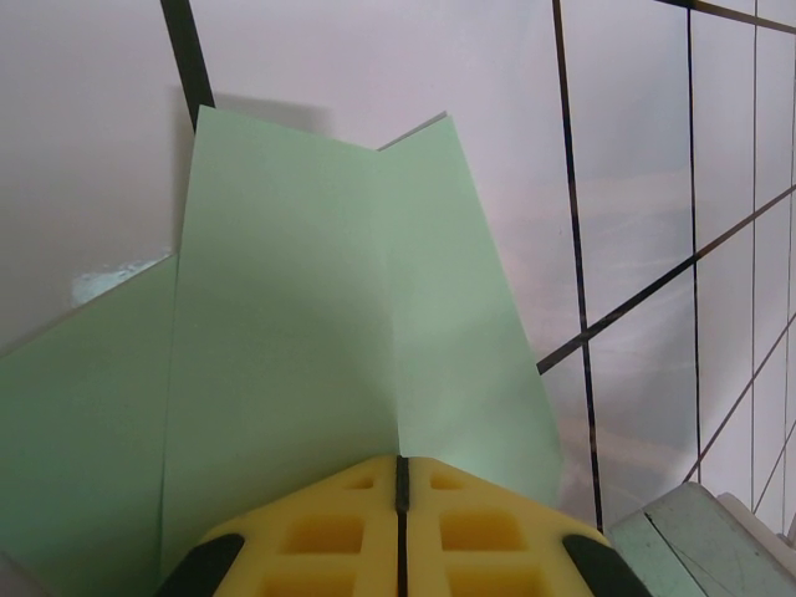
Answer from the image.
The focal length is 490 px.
[request] Find the offset of the green paper sheet at (83, 386) from the fingertip point, expressed in the gripper frame.
a: 4 centimetres to the left / 4 centimetres down / 2 centimetres back
b: 4 centimetres to the right / 4 centimetres down / 2 centimetres back
c: 4 centimetres to the right / 4 centimetres up / 2 centimetres back
d: 4 centimetres to the left / 4 centimetres up / 2 centimetres back
[reply] d
